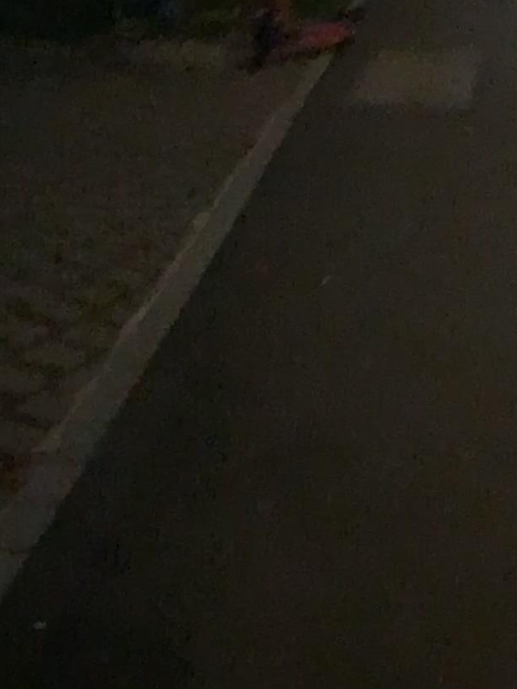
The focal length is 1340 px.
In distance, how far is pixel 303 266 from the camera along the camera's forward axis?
14.9ft

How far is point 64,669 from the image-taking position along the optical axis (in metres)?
2.39

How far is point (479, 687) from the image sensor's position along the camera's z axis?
2.37 metres

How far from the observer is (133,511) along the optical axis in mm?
2944

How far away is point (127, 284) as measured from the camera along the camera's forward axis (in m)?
4.35

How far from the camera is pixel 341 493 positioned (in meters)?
3.03

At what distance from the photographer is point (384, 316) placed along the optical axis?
13.4 feet

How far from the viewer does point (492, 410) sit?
3.46 m
